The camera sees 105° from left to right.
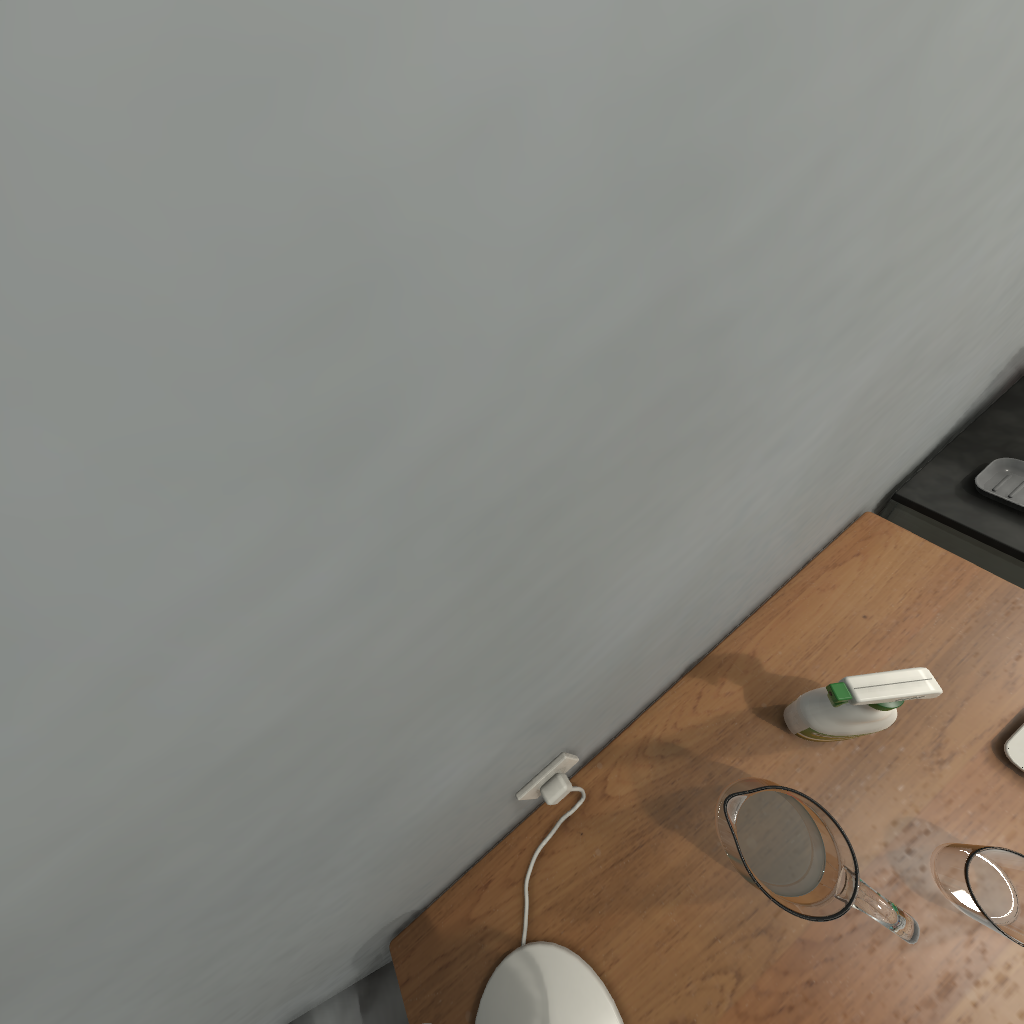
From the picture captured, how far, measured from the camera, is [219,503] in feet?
0.348

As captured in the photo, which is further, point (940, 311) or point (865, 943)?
point (865, 943)

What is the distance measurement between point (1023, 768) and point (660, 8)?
0.836m

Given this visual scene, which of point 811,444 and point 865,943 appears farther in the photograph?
point 865,943

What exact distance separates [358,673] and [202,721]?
0.057 meters

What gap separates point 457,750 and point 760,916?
0.526m

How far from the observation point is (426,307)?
106mm

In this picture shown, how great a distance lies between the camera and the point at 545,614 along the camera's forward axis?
25.4 centimetres

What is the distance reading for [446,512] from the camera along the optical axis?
15.4 cm

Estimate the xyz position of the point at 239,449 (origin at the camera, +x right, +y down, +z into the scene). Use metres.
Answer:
(-0.071, -0.016, 0.101)

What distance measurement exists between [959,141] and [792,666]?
0.656m

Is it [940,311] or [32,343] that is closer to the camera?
[32,343]

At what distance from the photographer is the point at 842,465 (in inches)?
17.70

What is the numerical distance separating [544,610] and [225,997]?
0.474m

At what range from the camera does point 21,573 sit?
91 millimetres

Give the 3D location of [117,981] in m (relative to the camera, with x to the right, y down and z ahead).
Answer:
(-0.230, 0.273, 0.227)

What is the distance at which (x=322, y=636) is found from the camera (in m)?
0.156

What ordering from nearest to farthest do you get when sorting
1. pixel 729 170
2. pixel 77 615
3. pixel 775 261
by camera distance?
pixel 77 615 < pixel 729 170 < pixel 775 261

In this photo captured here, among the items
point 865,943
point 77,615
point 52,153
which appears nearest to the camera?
point 52,153

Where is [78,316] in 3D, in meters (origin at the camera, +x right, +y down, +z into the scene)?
(-0.082, -0.037, 0.073)

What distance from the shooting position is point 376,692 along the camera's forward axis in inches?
7.86

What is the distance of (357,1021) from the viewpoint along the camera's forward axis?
2.132 feet

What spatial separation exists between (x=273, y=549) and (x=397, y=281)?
8.7cm
